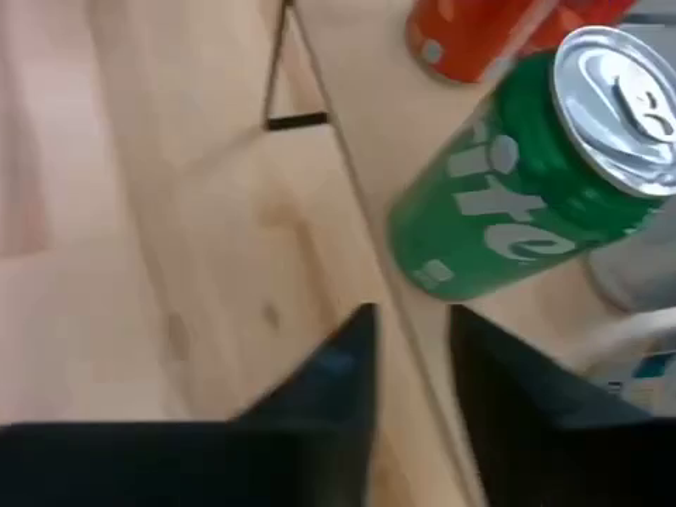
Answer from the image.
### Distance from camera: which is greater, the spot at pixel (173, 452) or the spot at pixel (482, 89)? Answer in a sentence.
Measured from the camera, the farther of the spot at pixel (173, 452) and the spot at pixel (482, 89) is the spot at pixel (482, 89).

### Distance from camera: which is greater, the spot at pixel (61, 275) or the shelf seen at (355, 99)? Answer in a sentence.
Measured from the camera, the farther of the spot at pixel (61, 275) and the shelf seen at (355, 99) is the spot at pixel (61, 275).

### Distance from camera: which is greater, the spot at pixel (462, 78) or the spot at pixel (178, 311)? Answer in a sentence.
Measured from the camera, the farther of the spot at pixel (462, 78) and the spot at pixel (178, 311) is the spot at pixel (178, 311).

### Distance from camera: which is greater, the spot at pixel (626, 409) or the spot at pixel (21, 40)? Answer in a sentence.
Measured from the camera, the farther of the spot at pixel (626, 409) and the spot at pixel (21, 40) is the spot at pixel (21, 40).

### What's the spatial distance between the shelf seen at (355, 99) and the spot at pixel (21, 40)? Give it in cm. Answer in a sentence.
The distance from the shelf seen at (355, 99) to the spot at pixel (21, 40) is 28.8cm.

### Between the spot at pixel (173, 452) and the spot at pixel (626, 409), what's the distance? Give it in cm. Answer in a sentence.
The estimated distance from the spot at pixel (626, 409) to the spot at pixel (173, 452) is 5.7cm.

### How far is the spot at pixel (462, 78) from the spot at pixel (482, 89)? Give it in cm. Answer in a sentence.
The 3D distance between the spot at pixel (462, 78) and the spot at pixel (482, 89) comes to 2.2cm.

